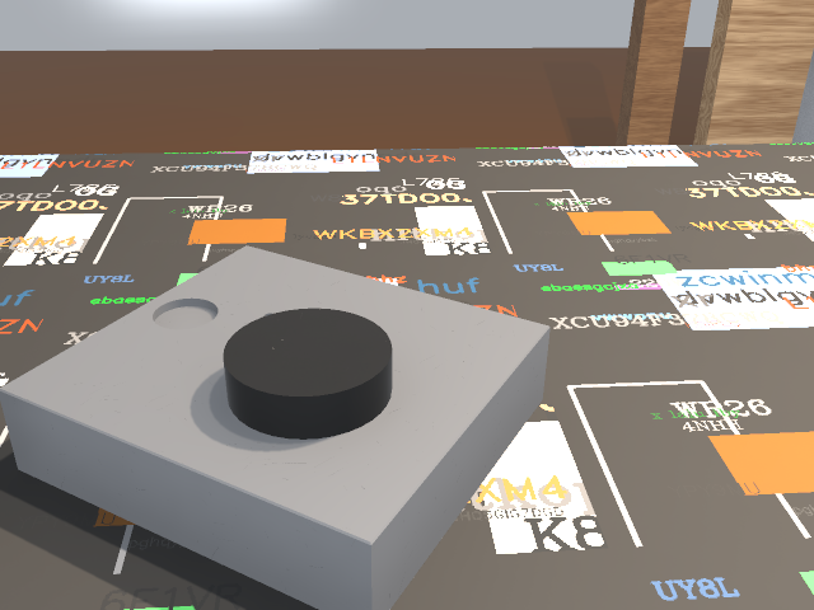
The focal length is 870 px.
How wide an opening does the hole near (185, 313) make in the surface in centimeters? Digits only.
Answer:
2
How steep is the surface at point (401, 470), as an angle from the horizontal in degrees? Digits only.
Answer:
0
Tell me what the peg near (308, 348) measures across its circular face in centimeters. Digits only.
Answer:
5
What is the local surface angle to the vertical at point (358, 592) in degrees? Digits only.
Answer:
0
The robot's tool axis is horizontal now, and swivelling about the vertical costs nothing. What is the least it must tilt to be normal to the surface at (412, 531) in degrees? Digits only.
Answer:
0
